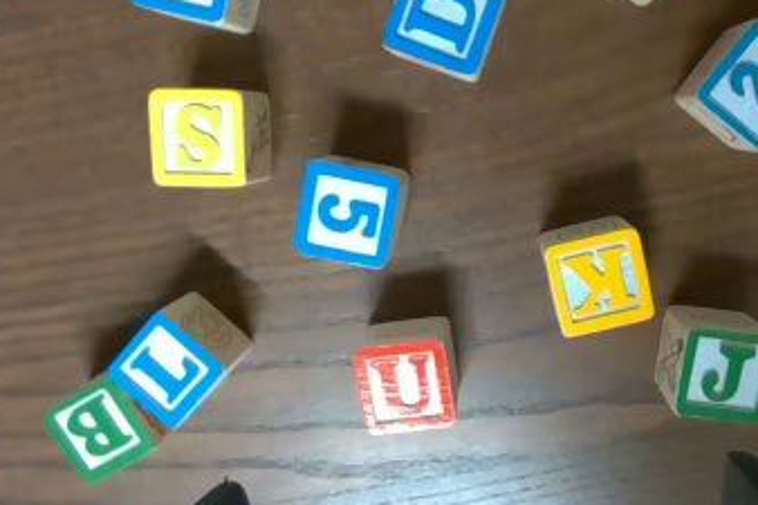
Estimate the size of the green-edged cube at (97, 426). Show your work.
Real size ~ 3.0 cm
Edges: (74, 393), (124, 465)
Size in the image = sqrt((124 - 74)**2 + (465 - 393)**2) = 88 px
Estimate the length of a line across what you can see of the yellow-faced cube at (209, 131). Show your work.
Real size ~ 3.0 cm
Edges: (209, 90), (209, 187)
Size in the image = 187 - 90 = 97 px
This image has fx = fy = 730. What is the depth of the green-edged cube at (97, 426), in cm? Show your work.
Distance = focal length * real size / size in the image = 730 * 3.0 / 88 = 24.9 cm
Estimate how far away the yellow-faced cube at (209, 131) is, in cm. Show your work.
Distance = focal length * real size / size in the image = 730 * 3.0 / 97 = 22.6 cm
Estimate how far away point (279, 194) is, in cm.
25.9
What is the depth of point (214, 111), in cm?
22.5
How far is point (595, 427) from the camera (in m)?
0.272
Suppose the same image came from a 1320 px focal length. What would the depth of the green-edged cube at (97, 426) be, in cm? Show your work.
Distance = focal length * real size / size in the image = 1320 * 3.0 / 88 = 45.0 cm
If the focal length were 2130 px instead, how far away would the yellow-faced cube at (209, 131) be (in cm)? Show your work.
Distance = focal length * real size / size in the image = 2130 * 3.0 / 97 = 65.9 cm
